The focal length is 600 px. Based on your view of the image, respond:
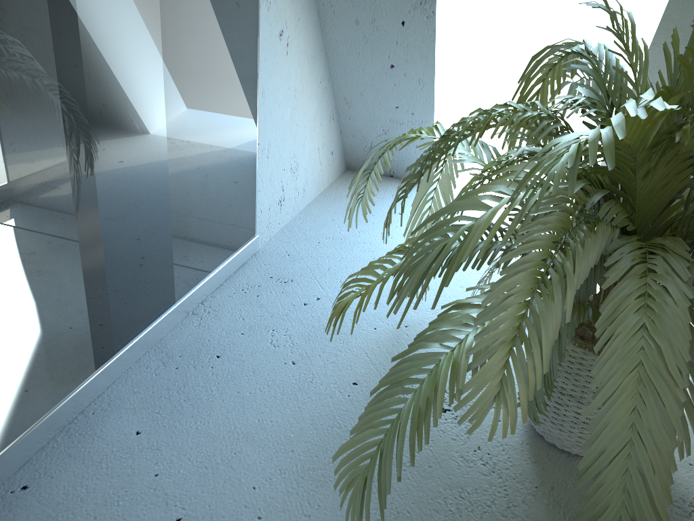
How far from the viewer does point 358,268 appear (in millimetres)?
1965

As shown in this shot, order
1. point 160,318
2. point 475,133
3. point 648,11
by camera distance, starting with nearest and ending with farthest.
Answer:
point 475,133 < point 160,318 < point 648,11

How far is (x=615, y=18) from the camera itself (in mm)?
1047

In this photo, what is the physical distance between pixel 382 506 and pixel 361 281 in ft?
1.37

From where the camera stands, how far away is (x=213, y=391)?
4.48ft

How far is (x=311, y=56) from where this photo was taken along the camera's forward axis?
7.01 feet

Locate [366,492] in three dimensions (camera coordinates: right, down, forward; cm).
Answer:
(3, 33, 87)

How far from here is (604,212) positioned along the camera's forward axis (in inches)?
38.1

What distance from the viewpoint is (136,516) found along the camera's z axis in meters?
1.05

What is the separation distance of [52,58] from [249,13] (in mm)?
747

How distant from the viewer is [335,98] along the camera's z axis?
2473mm

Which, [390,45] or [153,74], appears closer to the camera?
[153,74]

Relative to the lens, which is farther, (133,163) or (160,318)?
(160,318)

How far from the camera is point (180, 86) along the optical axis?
1383 mm

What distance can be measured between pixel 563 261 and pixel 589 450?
0.88 feet

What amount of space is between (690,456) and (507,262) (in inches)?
26.2

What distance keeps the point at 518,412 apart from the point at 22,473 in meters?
1.03

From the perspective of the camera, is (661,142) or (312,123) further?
(312,123)

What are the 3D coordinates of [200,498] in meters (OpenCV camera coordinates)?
(-0.27, 0.43, 1.10)

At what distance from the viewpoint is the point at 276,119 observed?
1955mm

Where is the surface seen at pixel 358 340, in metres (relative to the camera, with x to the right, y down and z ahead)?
(0.03, 0.21, 1.60)

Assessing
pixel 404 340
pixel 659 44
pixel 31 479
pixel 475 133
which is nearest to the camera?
pixel 475 133

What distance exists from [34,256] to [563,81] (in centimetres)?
114
